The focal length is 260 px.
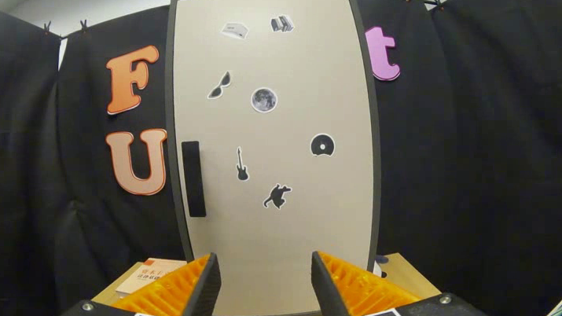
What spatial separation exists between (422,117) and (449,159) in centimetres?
23.1

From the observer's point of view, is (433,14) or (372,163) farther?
(433,14)

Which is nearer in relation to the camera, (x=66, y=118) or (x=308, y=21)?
(x=308, y=21)

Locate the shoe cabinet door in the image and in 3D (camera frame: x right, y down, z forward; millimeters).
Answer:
(275, 155), at (-9, -5, 445)

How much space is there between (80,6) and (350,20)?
1592mm

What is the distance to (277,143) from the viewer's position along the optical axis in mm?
445

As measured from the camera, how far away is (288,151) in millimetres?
445

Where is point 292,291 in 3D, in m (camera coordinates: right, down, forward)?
(0.027, 0.307, 0.454)

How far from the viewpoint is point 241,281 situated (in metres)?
0.45

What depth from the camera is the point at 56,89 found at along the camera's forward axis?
870 millimetres

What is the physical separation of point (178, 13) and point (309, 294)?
704 millimetres

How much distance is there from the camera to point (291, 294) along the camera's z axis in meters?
0.45

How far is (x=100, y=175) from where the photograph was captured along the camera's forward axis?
909 mm

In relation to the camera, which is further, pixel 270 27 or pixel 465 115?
pixel 465 115

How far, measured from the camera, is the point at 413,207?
0.97 m

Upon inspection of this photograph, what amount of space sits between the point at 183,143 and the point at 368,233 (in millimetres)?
392

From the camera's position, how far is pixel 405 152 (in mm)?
981

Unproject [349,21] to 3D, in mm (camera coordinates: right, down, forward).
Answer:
(143, -311, 438)
